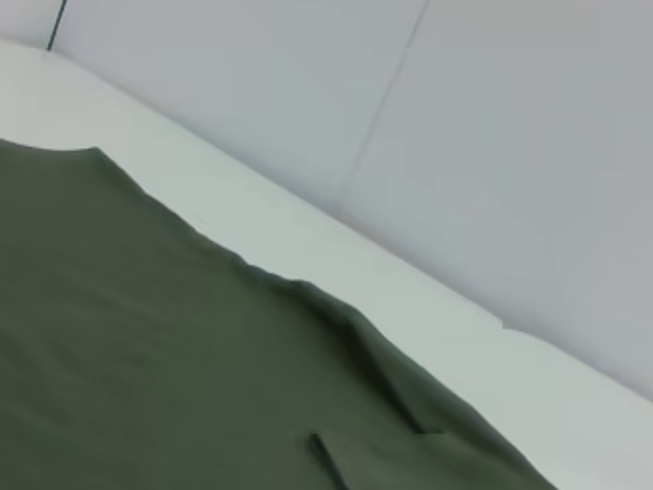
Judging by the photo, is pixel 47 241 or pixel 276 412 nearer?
pixel 276 412

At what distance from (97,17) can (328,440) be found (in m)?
0.817

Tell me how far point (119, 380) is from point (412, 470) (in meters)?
0.140

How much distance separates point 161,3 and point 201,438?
0.789m

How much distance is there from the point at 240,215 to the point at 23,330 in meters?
0.414

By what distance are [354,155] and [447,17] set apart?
138 millimetres

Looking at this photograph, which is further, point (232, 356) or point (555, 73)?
point (555, 73)

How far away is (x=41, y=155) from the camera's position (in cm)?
84.7

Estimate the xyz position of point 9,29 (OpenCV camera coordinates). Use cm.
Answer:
(-32.0, -21.8, 123.4)

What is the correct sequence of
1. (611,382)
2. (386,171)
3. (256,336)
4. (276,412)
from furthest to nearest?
(386,171)
(611,382)
(256,336)
(276,412)

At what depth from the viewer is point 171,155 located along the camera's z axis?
3.421 ft

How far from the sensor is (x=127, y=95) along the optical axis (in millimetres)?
1219

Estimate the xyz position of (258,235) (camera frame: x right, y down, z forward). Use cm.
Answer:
(-5.0, -0.7, 90.4)

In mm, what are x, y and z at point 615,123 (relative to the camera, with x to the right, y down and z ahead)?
(214, -89, 961)

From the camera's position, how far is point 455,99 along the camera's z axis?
1.040 meters

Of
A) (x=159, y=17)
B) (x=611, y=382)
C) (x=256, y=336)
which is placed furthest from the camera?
(x=159, y=17)

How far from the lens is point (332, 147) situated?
3.620 feet

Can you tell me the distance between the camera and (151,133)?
1.092 m

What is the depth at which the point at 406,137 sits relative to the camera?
1.062 meters

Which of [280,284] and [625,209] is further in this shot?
[625,209]

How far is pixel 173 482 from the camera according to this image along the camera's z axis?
1.488ft

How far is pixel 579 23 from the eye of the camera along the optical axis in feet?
3.224

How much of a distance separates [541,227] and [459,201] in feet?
0.249
